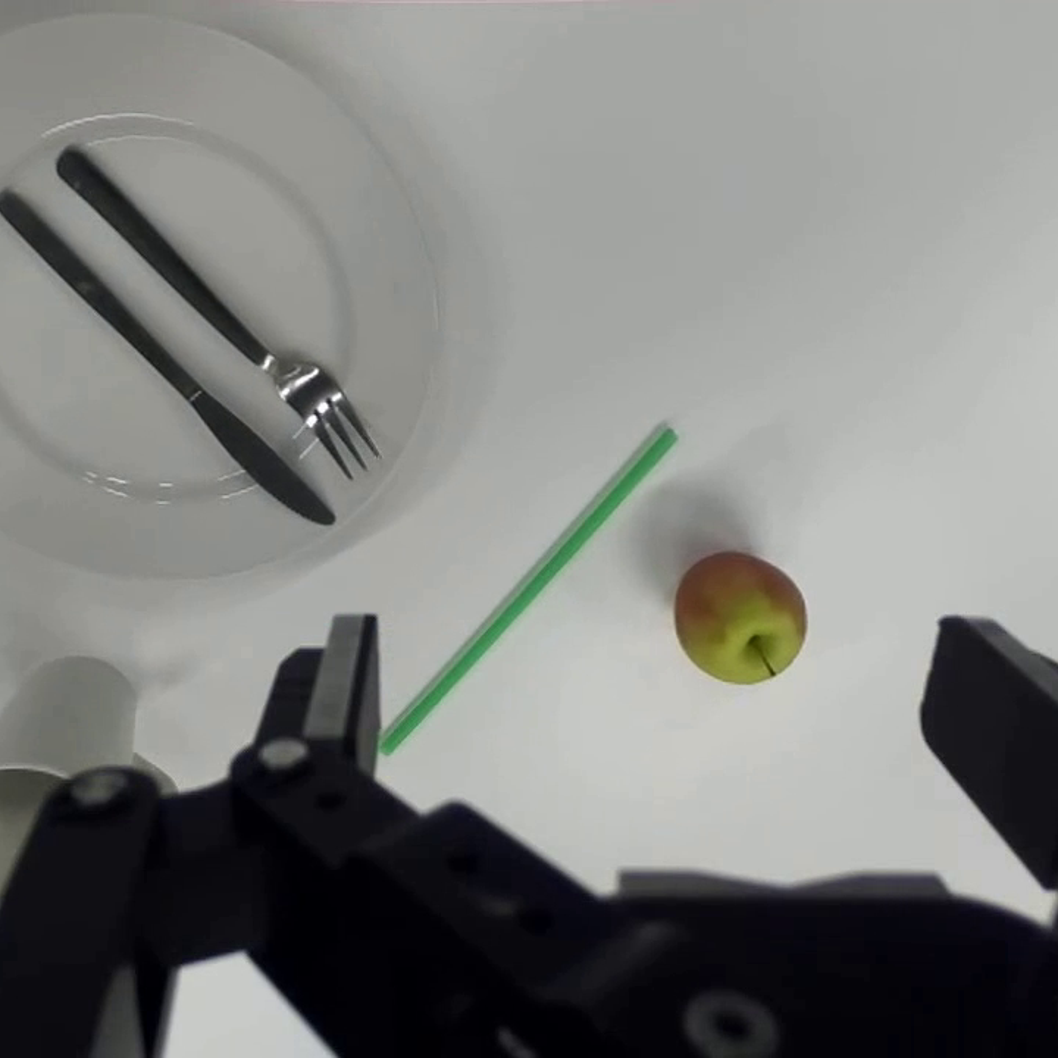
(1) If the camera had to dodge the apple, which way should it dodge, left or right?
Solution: Left
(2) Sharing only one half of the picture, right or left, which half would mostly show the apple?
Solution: Right
